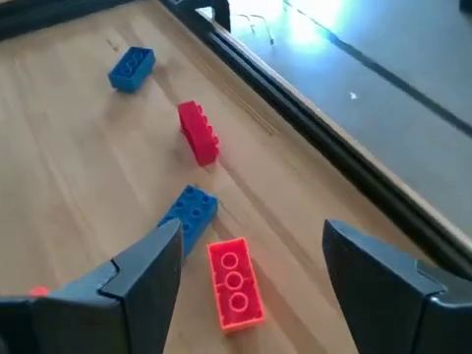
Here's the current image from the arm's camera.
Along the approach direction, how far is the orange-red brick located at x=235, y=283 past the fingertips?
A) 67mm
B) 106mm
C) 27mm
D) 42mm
B)
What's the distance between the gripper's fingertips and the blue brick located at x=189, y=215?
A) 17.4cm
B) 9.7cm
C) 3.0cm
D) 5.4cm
A)
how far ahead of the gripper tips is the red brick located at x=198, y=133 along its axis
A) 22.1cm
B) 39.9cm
A)
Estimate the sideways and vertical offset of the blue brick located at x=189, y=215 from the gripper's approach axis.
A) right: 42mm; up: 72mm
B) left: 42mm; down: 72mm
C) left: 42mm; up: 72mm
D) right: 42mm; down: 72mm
B)
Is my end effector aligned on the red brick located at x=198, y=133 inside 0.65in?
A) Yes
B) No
B)
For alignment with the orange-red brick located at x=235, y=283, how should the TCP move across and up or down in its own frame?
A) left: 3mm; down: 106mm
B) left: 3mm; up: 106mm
A)
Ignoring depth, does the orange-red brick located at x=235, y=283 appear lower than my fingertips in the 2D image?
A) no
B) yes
B)
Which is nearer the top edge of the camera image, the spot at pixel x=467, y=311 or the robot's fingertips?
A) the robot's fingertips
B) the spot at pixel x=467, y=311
A)
